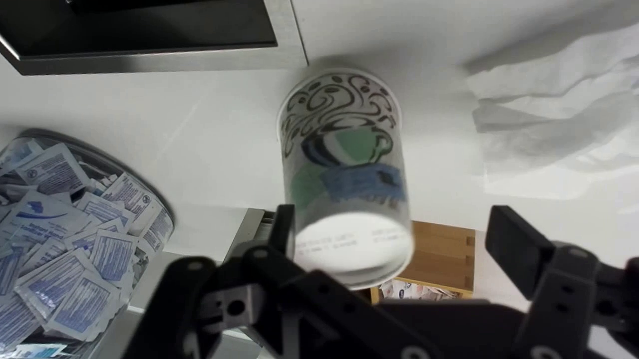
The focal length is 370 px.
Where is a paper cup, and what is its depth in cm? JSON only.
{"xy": [340, 115], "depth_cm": 20.7}
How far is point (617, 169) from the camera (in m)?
0.217
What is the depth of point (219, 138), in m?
0.339
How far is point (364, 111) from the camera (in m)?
0.210
